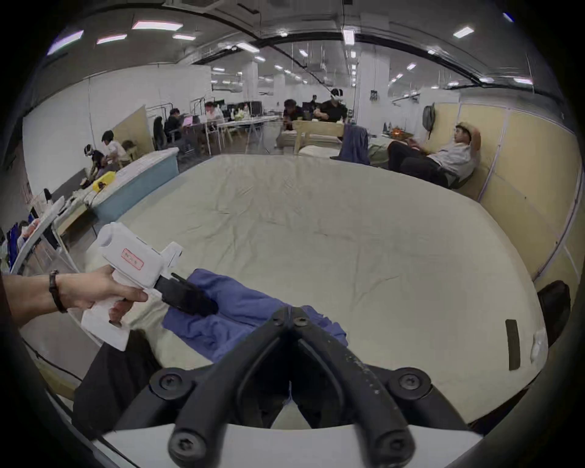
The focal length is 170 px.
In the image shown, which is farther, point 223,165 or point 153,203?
point 223,165

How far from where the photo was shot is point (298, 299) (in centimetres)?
31.9

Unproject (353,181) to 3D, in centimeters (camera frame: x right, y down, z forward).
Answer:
(28.0, -24.6, 74.1)

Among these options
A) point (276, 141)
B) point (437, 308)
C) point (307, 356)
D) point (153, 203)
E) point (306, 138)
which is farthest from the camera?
point (276, 141)

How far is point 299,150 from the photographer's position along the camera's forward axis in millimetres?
1340

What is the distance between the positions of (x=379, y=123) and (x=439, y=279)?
656.4 cm

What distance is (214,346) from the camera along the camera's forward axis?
219 millimetres

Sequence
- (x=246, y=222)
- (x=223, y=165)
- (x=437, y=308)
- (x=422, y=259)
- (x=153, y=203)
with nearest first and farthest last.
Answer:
(x=437, y=308)
(x=422, y=259)
(x=246, y=222)
(x=153, y=203)
(x=223, y=165)

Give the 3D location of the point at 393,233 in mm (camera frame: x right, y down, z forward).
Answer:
(304, -4, 466)

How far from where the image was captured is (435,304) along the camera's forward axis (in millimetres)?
280

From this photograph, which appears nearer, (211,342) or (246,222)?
(211,342)

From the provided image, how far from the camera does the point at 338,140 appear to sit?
172.7 centimetres

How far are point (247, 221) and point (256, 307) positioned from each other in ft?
1.03

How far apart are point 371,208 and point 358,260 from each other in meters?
0.26

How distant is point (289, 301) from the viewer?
31.7cm

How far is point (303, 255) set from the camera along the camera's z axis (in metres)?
0.41

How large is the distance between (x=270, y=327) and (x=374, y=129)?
684.4cm

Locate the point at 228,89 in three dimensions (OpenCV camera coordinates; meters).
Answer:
(-2.497, -5.600, 4.814)

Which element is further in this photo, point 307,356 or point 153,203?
point 153,203

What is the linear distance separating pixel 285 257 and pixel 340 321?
190 mm

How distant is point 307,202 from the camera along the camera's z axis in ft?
1.92

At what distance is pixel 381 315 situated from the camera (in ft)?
0.93

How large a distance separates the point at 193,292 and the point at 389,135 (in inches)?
267.62
